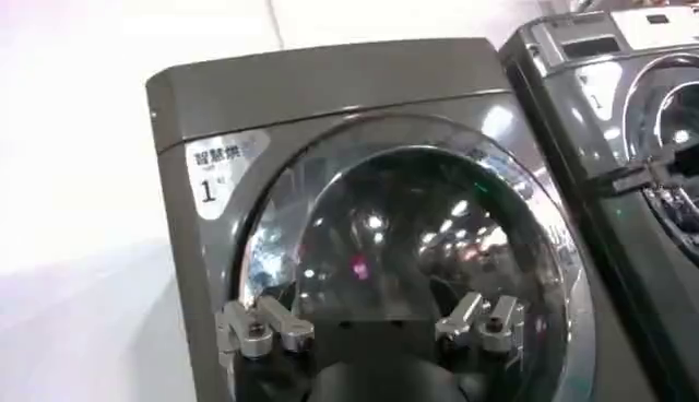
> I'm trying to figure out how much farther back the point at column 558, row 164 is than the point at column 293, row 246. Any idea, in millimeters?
274 mm
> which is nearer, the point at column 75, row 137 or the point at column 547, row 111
the point at column 547, row 111
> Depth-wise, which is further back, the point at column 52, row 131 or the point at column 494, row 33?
the point at column 494, row 33
